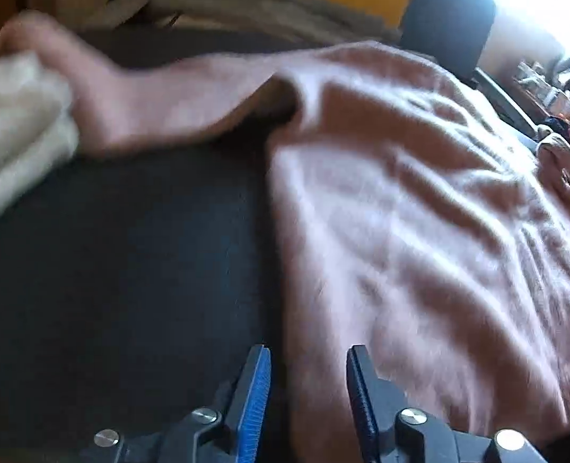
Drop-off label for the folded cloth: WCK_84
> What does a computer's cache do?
A cache keeps frequently used data close at hand so it can be accessed faster.
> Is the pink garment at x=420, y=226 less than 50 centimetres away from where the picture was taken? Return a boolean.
True
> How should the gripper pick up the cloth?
Gently pinch an edge or fold
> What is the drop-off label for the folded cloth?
The drop-off label for the folded cloth is WCK_84.
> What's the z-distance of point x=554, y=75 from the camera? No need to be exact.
Roughly 106 centimetres.
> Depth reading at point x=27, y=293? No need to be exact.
Estimated at 13 centimetres.
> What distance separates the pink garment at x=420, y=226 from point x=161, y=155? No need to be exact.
roughly 19 centimetres
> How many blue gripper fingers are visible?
Two blue fingers
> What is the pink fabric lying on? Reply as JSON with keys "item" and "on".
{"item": "pink fabric", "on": "black surface"}
